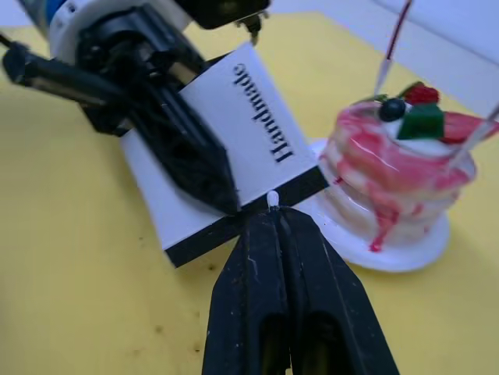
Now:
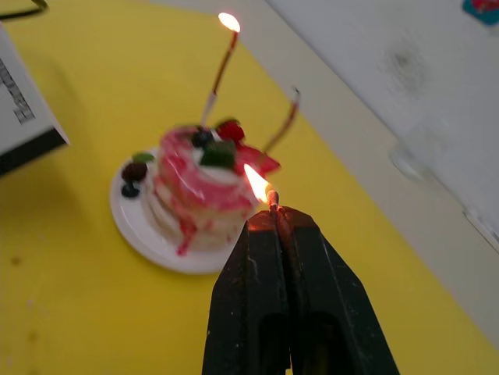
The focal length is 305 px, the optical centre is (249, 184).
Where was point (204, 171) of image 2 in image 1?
[405, 145]
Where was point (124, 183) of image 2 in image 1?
hidden
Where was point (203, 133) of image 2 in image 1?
[392, 103]
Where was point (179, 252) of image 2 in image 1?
[372, 248]
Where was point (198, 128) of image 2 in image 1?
[378, 101]
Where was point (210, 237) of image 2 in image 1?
[410, 227]
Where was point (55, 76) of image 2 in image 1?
hidden
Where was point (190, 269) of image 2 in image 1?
[390, 266]
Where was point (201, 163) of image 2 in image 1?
[399, 137]
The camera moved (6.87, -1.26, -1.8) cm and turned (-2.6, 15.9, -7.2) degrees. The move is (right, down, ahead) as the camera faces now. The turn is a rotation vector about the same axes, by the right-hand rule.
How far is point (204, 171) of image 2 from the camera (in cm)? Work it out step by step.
Same point in image 1: (405, 145)
Lens distortion: small
With the camera's turn undone = (405, 145) rotated by (2.6, -15.9, 7.2) degrees = (314, 148)
Parallax in x = 314 - 204 = 110 px
Pixels from centre = 314 - 249 = 65 px
Depth = (focal length × move right - pixels from centre × move ahead) / parallax = (305 × 6.87 - 65 × (-1.8)) / 110 = (2095.35 - (-117)) / 110 = 2212.35 / 110 = 20.1 cm
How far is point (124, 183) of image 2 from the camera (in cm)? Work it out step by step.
Same point in image 1: hidden, so can't triangulate
Estimated depth ≈ 23.4 cm
